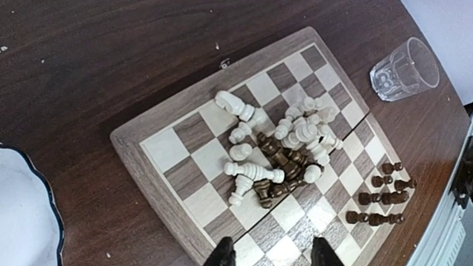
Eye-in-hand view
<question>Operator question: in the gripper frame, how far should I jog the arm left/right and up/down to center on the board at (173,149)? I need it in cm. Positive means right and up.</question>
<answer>[-9.0, -4.5]</answer>
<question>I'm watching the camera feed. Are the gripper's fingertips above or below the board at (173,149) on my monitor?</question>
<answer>below</answer>
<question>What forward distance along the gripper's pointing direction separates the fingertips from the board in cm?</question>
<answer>13.5</answer>
